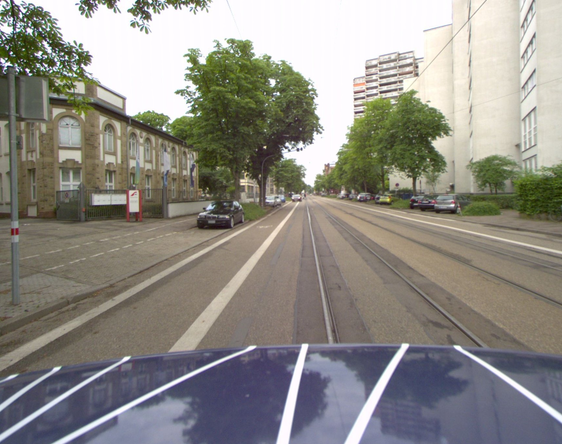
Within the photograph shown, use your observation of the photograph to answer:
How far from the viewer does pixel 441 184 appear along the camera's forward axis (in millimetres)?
41154

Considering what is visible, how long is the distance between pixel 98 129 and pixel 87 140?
1132 mm

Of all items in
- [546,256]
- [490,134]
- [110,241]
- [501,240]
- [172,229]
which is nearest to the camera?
[546,256]

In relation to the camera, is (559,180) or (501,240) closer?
(501,240)

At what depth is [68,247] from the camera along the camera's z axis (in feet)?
34.7

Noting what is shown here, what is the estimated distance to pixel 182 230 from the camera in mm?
15014

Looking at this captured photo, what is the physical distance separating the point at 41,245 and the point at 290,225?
10.1m

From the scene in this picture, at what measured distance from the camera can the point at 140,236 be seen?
13.1 metres

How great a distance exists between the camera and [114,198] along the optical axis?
1921 cm

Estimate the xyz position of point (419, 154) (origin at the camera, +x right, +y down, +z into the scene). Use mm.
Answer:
(13544, -6522, 27129)

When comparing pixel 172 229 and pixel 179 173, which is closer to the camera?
pixel 172 229

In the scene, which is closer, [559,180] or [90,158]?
[559,180]

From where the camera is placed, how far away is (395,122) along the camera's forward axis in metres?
30.3

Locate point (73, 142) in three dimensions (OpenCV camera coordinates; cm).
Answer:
(-1393, -545, 2103)

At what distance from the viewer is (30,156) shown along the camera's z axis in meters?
21.5

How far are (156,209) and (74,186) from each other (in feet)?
21.1

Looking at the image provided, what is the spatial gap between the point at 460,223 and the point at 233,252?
494 inches

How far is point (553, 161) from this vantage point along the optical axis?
19798 millimetres

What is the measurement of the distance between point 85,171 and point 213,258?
1754 centimetres

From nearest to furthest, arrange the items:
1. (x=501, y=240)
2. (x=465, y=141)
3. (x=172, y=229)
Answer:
(x=501, y=240)
(x=172, y=229)
(x=465, y=141)

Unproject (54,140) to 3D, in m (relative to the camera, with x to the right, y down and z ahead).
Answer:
(-14.67, -5.43, 20.40)

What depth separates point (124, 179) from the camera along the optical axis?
24788 millimetres

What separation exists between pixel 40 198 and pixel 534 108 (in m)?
36.3
